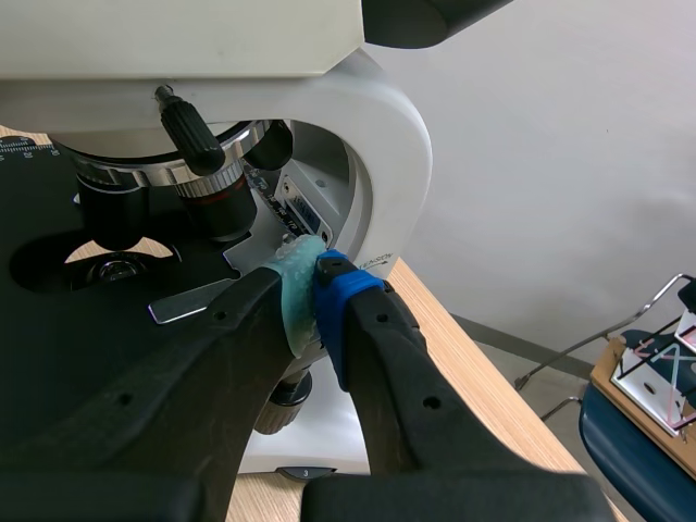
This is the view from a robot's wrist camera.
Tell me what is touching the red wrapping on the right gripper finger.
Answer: The wrapping there is blue, not red; it's beside the teal-covered left fingertip.
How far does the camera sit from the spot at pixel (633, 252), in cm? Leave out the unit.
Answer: 120.0
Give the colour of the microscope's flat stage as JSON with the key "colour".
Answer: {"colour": "black"}
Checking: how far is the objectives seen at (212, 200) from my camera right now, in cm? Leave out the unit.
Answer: 16.7
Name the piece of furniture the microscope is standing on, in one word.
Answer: table
